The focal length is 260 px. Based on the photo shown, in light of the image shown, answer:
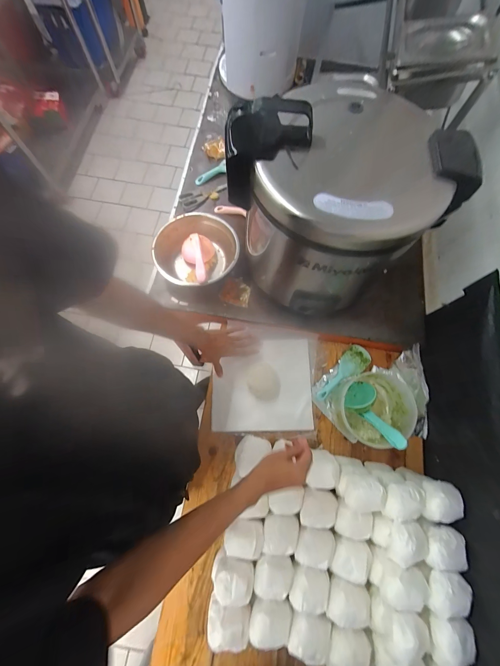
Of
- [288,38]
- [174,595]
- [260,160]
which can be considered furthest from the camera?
[288,38]

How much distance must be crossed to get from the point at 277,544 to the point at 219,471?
0.662ft

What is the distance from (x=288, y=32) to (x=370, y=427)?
1.178 meters

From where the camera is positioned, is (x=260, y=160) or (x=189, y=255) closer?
(x=260, y=160)

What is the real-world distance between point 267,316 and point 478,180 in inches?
19.63

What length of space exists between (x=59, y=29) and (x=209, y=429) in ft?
8.447

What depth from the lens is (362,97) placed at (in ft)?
1.614

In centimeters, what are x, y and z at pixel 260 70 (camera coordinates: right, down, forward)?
(3.4, -90.2, 90.6)

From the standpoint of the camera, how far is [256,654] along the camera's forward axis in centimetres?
56.5

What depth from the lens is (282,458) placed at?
1.645 ft

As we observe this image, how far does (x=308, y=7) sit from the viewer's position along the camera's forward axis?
780mm

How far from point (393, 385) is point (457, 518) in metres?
0.284

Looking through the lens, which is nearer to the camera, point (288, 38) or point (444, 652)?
point (444, 652)

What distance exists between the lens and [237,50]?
35.74 inches

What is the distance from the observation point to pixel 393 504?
558 mm

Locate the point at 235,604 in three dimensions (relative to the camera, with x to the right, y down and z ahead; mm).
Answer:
(-28, 539, 523)

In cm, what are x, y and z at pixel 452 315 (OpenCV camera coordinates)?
(54.6, -4.8, 71.3)

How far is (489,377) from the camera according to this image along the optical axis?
0.525m

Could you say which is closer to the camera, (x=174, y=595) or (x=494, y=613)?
(x=494, y=613)

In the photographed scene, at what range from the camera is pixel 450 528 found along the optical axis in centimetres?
55.0

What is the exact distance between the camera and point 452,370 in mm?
658

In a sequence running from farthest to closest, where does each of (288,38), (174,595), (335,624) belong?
(288,38), (174,595), (335,624)

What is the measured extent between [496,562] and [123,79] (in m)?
3.026
